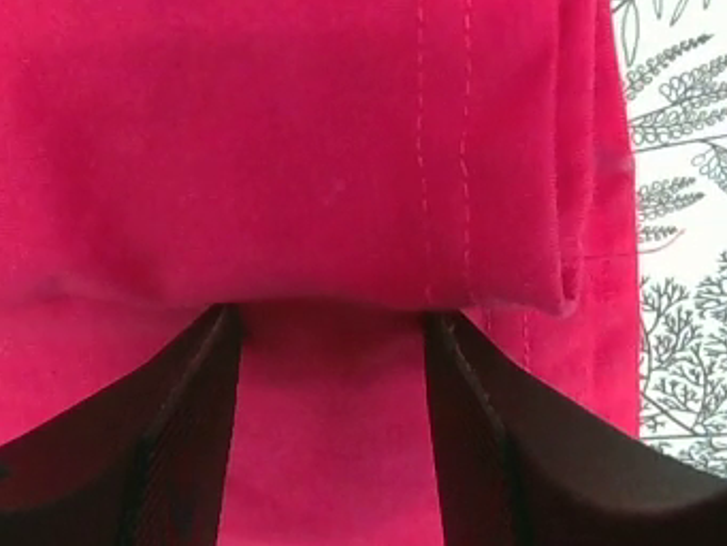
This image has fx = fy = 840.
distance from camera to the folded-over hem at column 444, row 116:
0.13 m
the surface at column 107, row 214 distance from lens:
0.14 m
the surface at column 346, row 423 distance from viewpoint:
0.17 m
